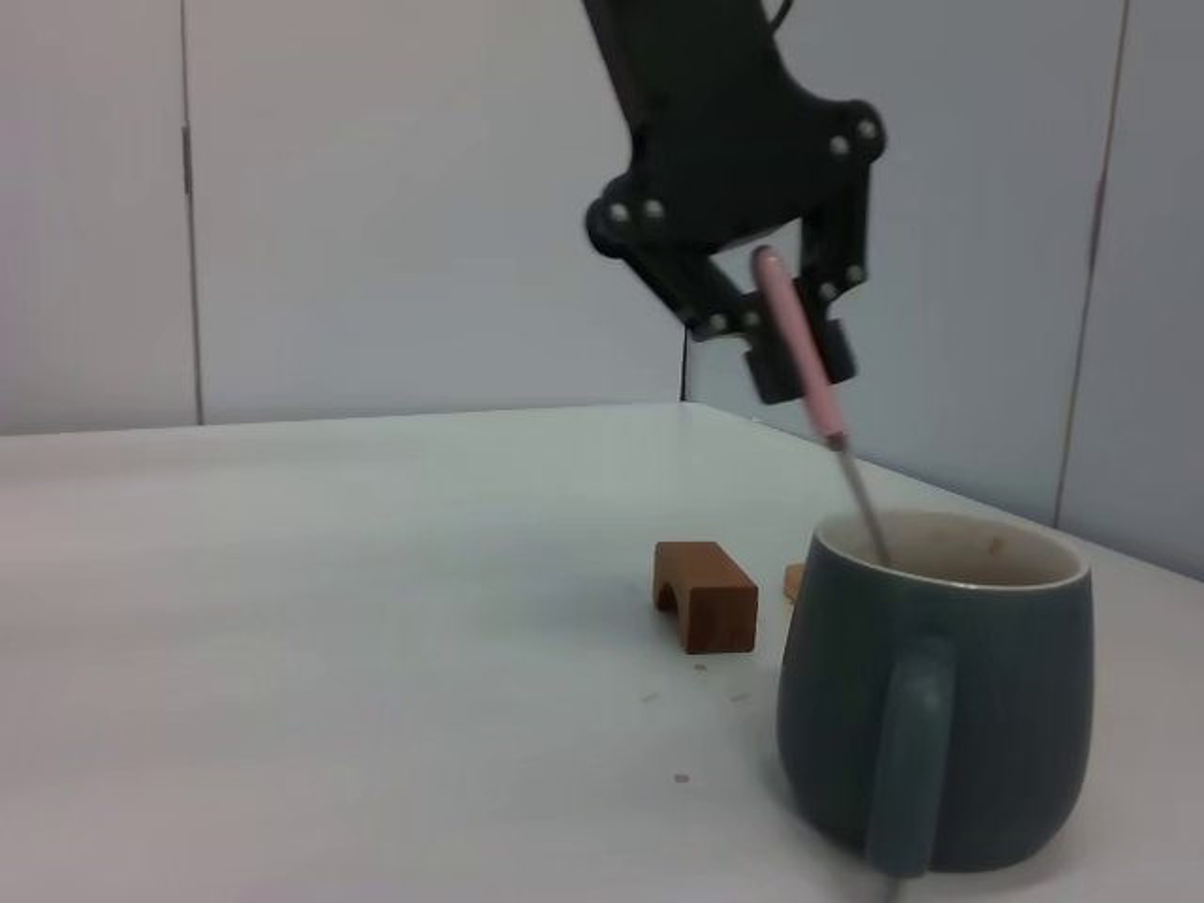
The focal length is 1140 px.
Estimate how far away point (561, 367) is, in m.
0.96
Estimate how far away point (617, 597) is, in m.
0.53
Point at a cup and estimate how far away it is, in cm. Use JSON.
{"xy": [934, 697], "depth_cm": 29.4}
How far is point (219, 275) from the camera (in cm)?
82.1
